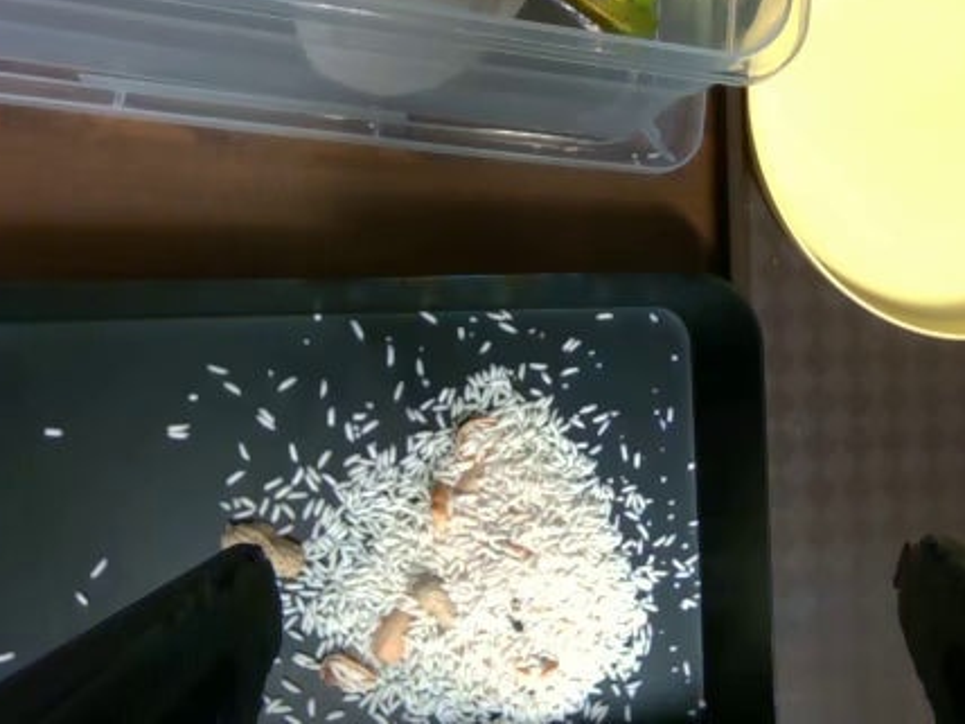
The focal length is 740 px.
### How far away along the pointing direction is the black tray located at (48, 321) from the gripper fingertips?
about 138 mm

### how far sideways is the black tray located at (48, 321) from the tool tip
171 mm left

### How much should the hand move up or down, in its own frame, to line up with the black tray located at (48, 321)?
31 mm down

